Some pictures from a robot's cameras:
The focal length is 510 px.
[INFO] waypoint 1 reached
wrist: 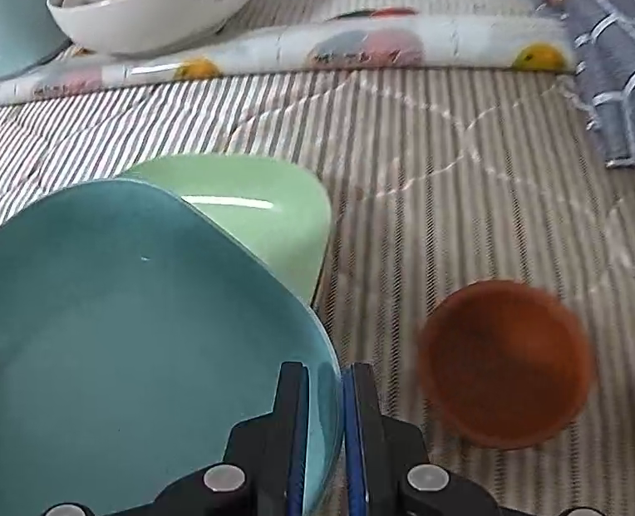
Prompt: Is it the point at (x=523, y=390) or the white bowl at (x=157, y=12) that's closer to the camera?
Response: Looks like the point at (x=523, y=390).

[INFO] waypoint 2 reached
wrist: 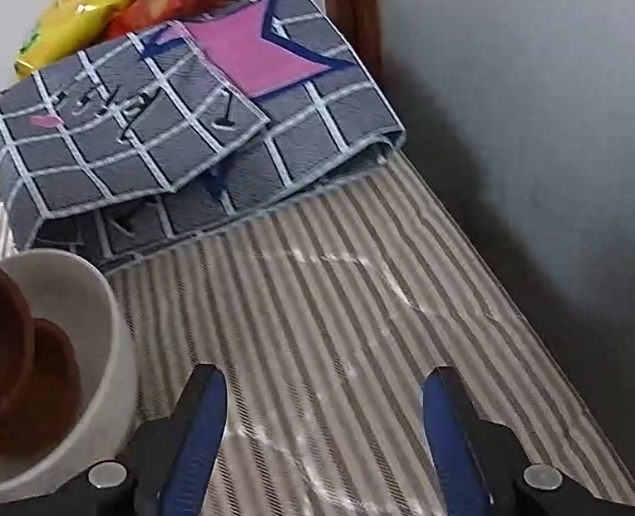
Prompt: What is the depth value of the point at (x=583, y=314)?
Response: The camera is 37.3 centimetres from the point at (x=583, y=314).

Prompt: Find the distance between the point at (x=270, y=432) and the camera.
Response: About 21.6 centimetres from the camera.

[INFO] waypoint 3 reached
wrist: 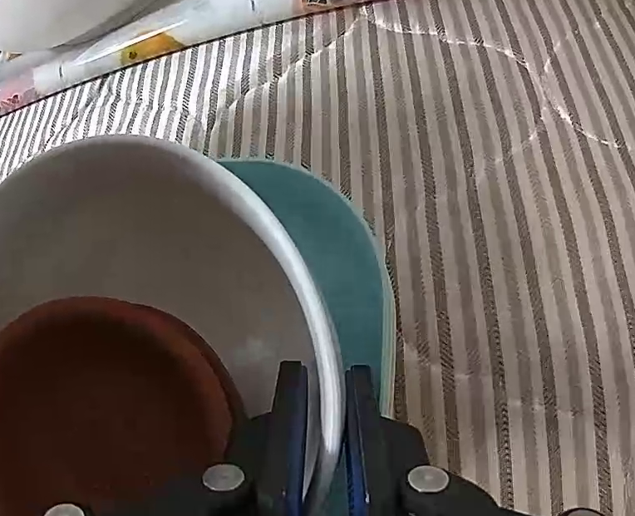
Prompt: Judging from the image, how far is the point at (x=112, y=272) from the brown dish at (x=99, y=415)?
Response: Roughly 4.4 centimetres.

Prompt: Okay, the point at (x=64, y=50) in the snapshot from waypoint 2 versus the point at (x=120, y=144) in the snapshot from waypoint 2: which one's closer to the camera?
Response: Closer: the point at (x=120, y=144) in the snapshot from waypoint 2

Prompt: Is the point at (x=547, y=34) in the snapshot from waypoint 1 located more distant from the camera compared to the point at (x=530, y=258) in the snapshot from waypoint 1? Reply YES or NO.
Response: YES

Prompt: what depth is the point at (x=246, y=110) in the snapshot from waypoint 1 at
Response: The point at (x=246, y=110) in the snapshot from waypoint 1 sits about 33.4 centimetres away.

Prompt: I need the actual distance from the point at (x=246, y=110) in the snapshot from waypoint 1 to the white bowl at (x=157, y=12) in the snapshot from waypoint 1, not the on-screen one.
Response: Just about 10.1 centimetres.

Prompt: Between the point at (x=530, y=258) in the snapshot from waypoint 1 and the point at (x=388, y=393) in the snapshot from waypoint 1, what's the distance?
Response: Roughly 10.0 centimetres.

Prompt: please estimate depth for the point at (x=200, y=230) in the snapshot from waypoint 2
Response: I'd say 30.1 centimetres.

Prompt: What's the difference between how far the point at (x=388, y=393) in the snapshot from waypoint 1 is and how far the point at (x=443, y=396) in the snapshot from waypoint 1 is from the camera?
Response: 2.8 centimetres, approximately.

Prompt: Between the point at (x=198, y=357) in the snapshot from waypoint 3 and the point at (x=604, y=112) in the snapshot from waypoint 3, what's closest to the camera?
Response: Looks like the point at (x=198, y=357) in the snapshot from waypoint 3.

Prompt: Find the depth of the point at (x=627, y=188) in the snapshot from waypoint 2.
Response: Depth: 27.9 centimetres.

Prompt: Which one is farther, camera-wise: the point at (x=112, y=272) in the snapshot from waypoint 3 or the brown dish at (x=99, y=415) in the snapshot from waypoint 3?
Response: The point at (x=112, y=272) in the snapshot from waypoint 3 lies farther out.

